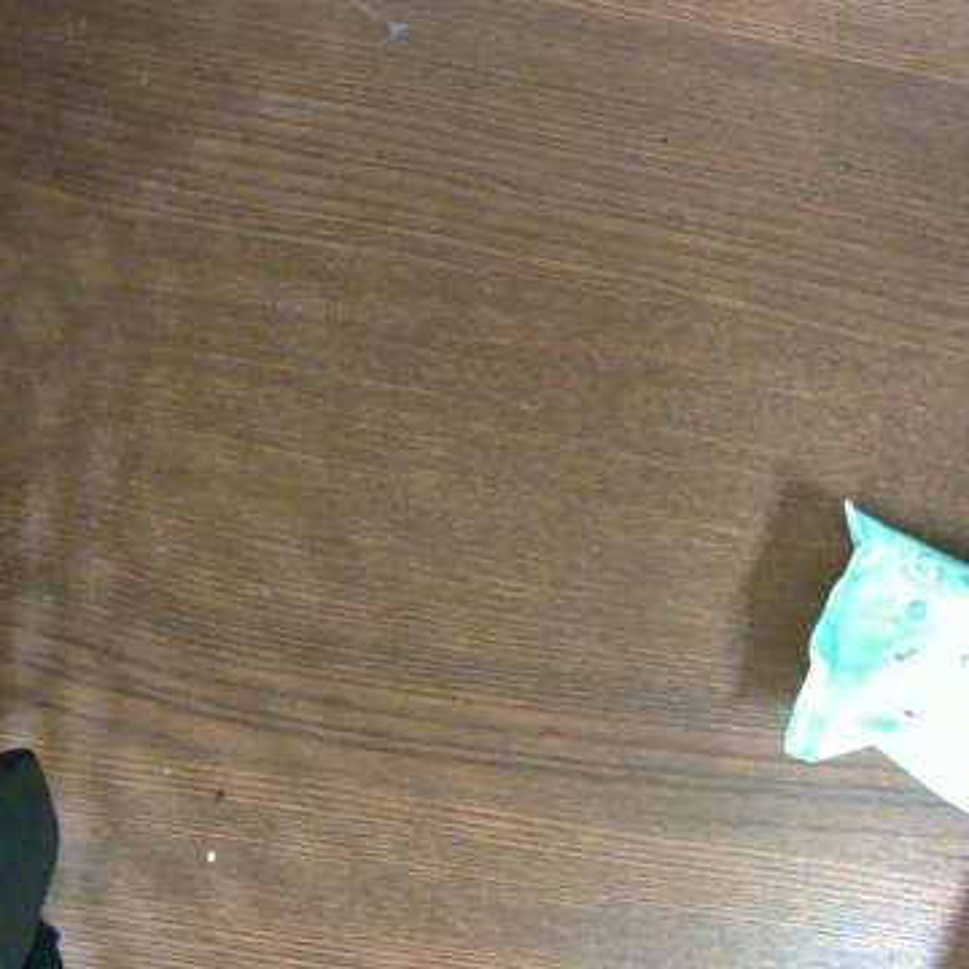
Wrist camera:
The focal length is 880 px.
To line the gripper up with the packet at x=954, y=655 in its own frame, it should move 14 centimeters to the right and 9 centimeters down.
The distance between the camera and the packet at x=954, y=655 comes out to 26 centimeters.
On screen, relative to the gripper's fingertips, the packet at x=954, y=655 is higher.
